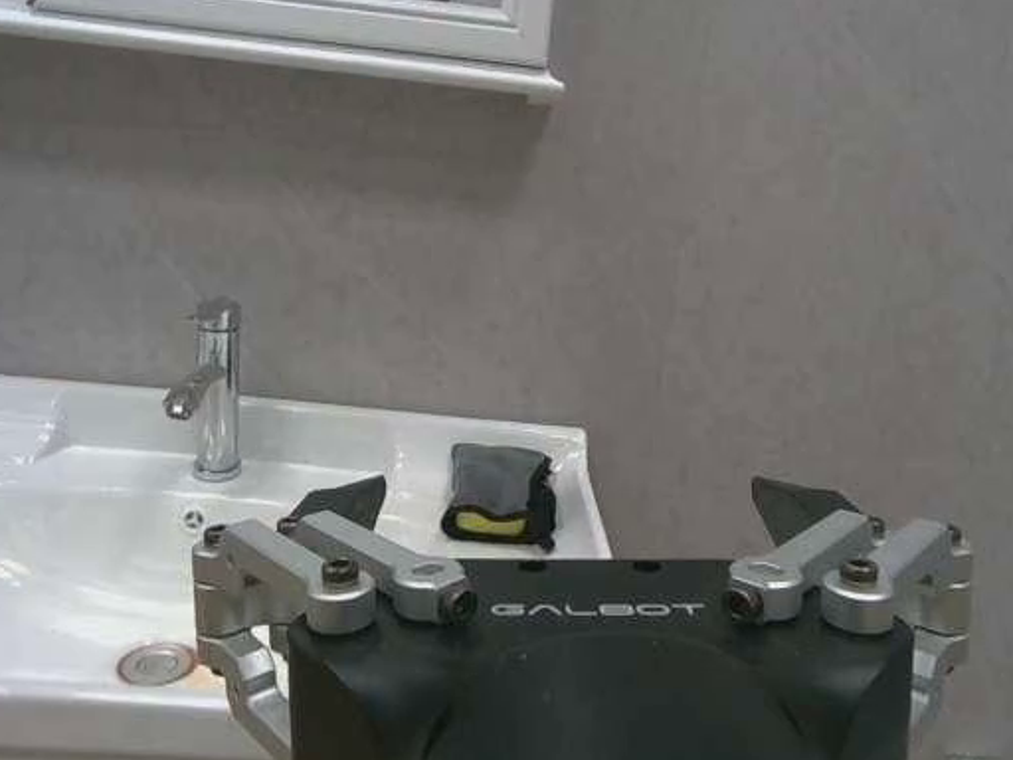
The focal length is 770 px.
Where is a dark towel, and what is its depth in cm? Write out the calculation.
Position in the image: (497, 493)
Endpoints: (451, 489), (555, 500)
Span in the image = √((555 − 451)² + (500 − 489)²) = 105 px
True span ≈ 10.5 cm
Distance = focal length × true span ÷ span in the image = 770 × 10.5 ÷ 105 = 77.0 cm
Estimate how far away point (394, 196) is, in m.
0.859
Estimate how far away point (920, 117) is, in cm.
87.0
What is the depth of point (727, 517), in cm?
95.2
